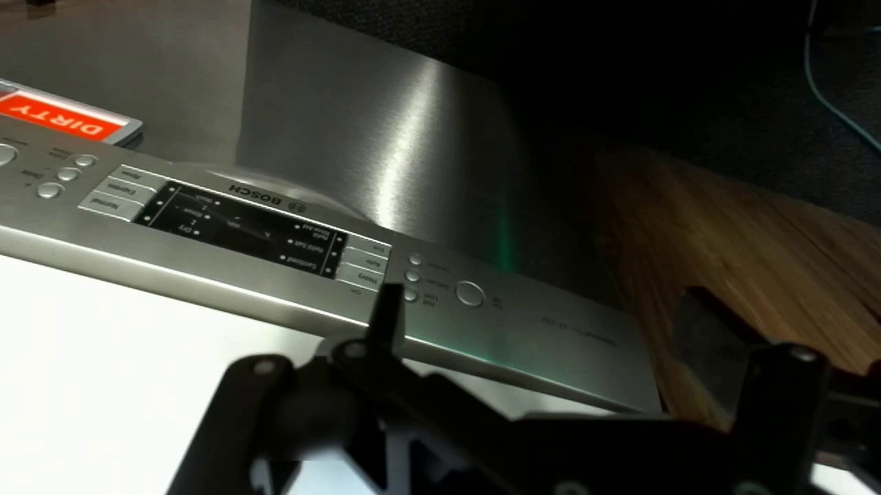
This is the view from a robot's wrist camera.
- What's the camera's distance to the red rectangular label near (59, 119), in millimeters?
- about 357 mm
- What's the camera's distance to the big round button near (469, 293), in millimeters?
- about 345 mm
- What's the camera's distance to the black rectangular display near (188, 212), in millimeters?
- about 314 mm
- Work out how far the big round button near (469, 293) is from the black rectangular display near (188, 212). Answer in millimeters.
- about 187 mm
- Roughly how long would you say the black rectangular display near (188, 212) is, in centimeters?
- about 11.9 cm
